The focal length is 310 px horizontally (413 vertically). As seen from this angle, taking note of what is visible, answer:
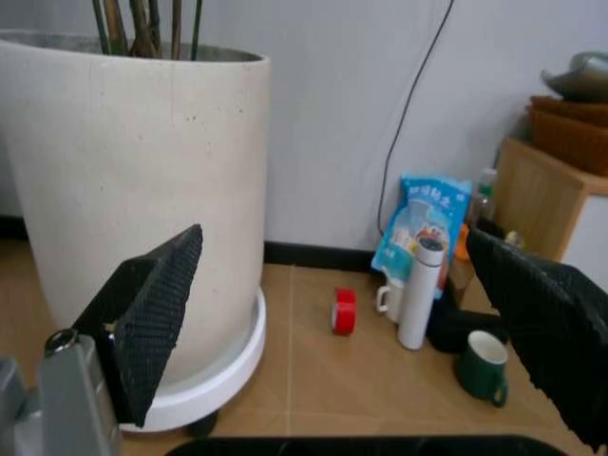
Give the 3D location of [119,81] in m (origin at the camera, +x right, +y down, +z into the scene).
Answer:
(-0.206, -0.125, 0.342)

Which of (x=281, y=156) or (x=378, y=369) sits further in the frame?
(x=281, y=156)

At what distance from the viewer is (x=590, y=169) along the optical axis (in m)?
0.680

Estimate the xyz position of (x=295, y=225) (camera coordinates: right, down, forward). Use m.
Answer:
(-0.021, -0.011, 1.012)

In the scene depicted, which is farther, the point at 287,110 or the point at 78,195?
the point at 287,110

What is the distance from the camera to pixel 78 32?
2.680 feet

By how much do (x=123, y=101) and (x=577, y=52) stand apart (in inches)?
43.44

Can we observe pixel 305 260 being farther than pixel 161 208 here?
Yes

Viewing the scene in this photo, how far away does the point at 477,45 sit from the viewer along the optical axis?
83.6 cm

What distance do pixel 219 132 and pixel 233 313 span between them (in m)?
0.243

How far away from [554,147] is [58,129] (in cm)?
100.7

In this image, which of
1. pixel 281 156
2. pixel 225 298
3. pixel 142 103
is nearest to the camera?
pixel 142 103

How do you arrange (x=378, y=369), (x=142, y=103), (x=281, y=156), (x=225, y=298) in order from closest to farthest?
(x=142, y=103) < (x=225, y=298) < (x=378, y=369) < (x=281, y=156)

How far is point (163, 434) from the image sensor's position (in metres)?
0.576

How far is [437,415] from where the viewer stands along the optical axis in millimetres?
673

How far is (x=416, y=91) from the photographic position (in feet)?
2.874

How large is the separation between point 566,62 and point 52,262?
122.5 centimetres

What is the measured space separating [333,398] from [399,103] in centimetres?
62.7

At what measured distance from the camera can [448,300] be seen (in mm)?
791

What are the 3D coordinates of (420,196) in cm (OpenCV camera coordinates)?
(33.7, -7.3, 88.1)

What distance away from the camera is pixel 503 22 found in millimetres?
817

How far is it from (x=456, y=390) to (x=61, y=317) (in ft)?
2.638

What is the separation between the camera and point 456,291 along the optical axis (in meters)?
0.773
